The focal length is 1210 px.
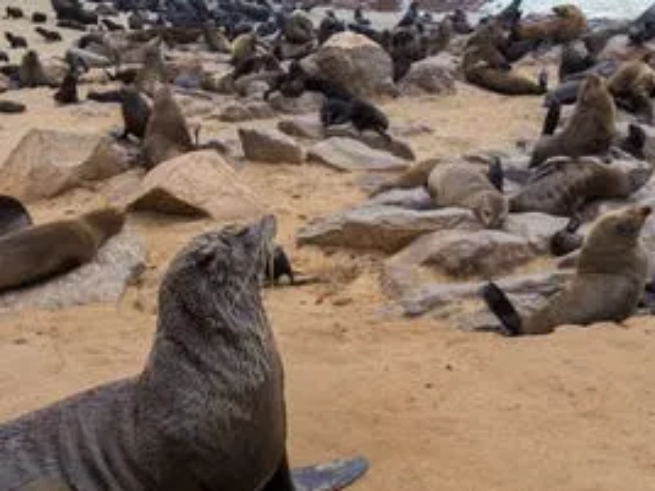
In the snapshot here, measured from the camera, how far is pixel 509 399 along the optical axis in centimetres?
486

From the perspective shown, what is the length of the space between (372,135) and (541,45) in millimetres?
7272

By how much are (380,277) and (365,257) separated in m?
0.39

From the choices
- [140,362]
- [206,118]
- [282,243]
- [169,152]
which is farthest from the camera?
[206,118]

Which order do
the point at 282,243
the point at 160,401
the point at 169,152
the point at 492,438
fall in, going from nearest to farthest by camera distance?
the point at 160,401
the point at 492,438
the point at 282,243
the point at 169,152

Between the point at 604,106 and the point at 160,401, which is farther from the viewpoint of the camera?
the point at 604,106

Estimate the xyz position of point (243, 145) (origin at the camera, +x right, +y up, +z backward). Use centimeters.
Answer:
(-69, 83, -1007)

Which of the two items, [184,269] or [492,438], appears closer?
[184,269]

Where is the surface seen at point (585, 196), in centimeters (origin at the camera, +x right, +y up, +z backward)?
(184, 35, -859)

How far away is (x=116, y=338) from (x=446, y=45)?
1191 centimetres

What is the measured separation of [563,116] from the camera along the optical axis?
479 inches

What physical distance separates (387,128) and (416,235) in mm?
3756

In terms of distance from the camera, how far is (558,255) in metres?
7.66

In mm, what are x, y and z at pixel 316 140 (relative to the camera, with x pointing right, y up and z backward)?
(-94, 935, -10822)

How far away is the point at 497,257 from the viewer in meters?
7.44

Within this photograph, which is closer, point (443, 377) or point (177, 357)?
point (177, 357)

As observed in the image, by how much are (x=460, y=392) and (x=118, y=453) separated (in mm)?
1829

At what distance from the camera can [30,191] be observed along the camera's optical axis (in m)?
8.93

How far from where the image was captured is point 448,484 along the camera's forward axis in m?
4.00

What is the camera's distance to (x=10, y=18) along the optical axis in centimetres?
1838

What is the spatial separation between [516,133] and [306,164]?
293cm

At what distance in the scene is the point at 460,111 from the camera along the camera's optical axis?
43.2 ft

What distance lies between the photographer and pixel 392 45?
16.4 meters
